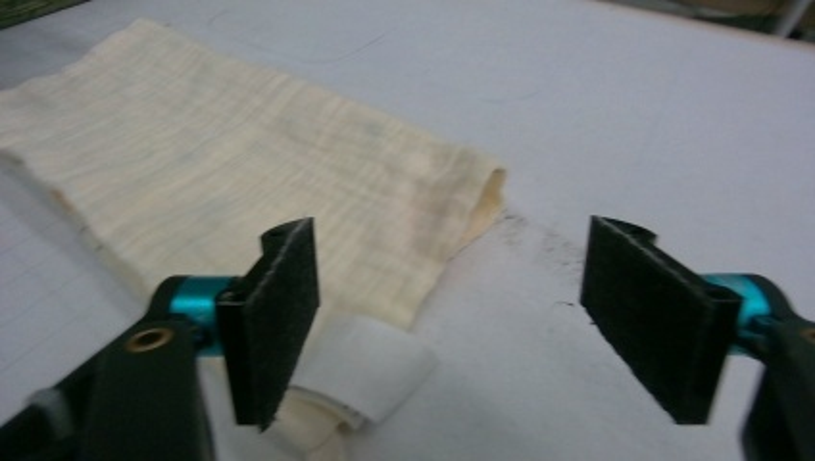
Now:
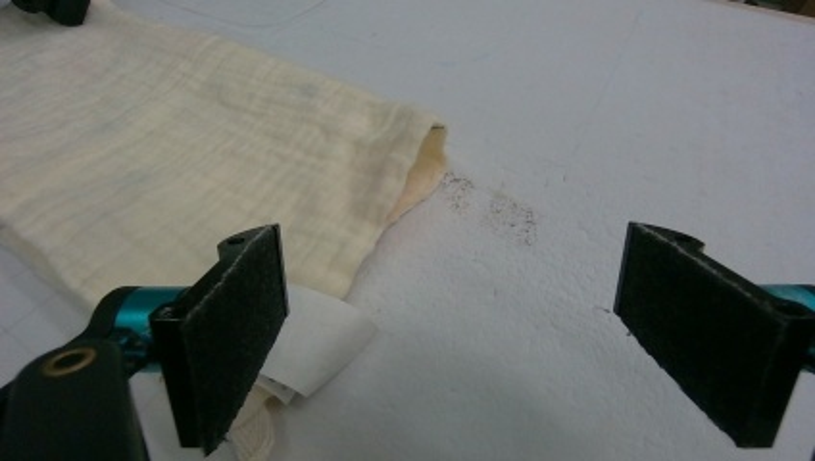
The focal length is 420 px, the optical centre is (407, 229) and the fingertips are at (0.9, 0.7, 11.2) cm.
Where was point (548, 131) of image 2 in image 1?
[599, 170]
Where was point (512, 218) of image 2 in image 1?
[564, 256]
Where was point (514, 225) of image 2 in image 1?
[566, 264]
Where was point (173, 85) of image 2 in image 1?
[246, 118]
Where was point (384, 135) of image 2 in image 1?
[446, 176]
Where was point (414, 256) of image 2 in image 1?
[471, 291]
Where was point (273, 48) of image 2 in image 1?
[333, 84]
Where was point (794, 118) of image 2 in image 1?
out of view
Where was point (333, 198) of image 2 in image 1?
[397, 234]
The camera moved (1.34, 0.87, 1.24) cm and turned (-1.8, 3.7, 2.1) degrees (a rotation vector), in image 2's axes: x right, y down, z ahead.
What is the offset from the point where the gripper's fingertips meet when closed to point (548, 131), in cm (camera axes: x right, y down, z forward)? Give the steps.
Match in image 1: (599, 170)
Lens distortion: small
Without the rotation = (599, 170) rotated by (1.8, -3.7, -2.1) degrees = (566, 152)
Parallax in y = 152 − 131 = 21 px
Pixels from centre = 152 − 229 = -77 px
Depth = (focal length × move down − pixels from centre × move ahead) ÷ parallax = (420 × 0.87 − (-77) × 1.24) ÷ 21 = (365.4 − (-95.48)) ÷ 21 = 460.88 ÷ 21 = 21.9 cm
Right of the camera = (x − centre x) × depth ÷ focal length = (548 − 407) × 21.9 ÷ 420 = 7.4 cm
Down from the camera = (y − centre y) × depth ÷ focal length = (131 − 229) × 21.9 ÷ 420 = -5.1 cm
From the fingertips = (right, down, depth) − fingertips = (7.4, -5.1, 21.9) − (0.9, 0.7, 11.2) = (6.5, -5.8, 10.7) cm
Between the fingers? no
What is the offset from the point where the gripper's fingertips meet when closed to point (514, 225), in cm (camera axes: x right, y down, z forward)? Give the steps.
Match in image 1: (566, 264)
Lens distortion: small, but the point shifts too little to triangulate reliably
Depth ≈ 16.9 cm
Right of the camera = (x − centre x) × depth ÷ focal length = (514 − 407) × 16.9 ÷ 420 = 4.3 cm
Down from the camera = (y − centre y) × depth ÷ focal length = (225 − 229) × 16.9 ÷ 420 = -0.2 cm
From the fingertips = (right, down, depth) − fingertips = (4.3, -0.2, 16.9) − (0.9, 0.7, 11.2) = (3.4, -0.9, 5.7) cm
Between the fingers? no
